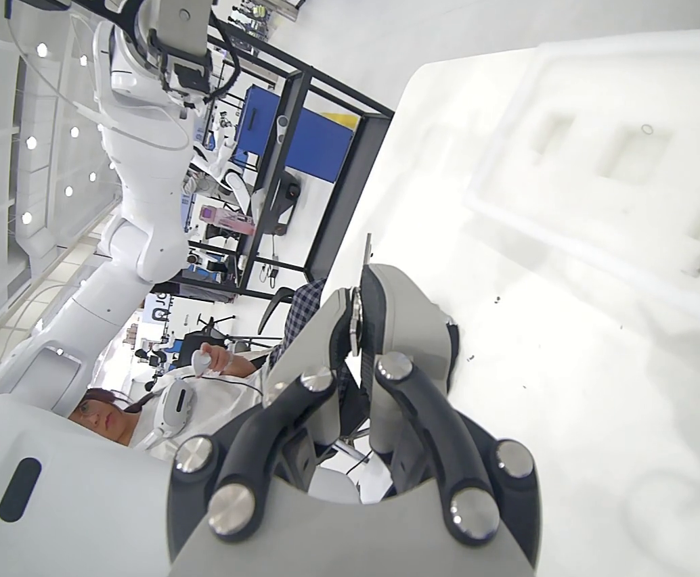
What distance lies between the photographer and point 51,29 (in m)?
3.179

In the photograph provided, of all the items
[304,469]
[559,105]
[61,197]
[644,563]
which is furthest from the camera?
[61,197]

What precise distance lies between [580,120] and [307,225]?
8.870ft

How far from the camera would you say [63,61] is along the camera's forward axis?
353.6 cm

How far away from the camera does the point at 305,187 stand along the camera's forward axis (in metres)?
3.134

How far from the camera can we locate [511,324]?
36.7 centimetres

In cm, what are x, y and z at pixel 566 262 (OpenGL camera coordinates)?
(22.8, 2.8, -32.5)

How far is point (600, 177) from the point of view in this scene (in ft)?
0.916

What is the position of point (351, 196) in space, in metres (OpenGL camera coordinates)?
(0.002, 0.363, -1.269)

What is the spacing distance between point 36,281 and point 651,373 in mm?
5858

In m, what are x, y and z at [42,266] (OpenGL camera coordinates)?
(-4.087, 0.289, -4.276)

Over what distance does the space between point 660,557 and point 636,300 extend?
204mm

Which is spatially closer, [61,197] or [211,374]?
[211,374]

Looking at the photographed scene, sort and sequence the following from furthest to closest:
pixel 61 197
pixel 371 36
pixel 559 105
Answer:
1. pixel 61 197
2. pixel 371 36
3. pixel 559 105

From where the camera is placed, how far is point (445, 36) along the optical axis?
5.269ft

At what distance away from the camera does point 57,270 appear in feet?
14.483

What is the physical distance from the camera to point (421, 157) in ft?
1.903

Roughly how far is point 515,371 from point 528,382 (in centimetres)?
1.9

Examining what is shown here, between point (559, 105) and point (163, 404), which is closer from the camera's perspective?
point (559, 105)

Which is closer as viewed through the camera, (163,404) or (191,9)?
(191,9)

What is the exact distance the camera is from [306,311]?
832mm

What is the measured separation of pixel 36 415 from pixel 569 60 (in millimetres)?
738

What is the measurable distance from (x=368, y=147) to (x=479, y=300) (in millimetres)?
982
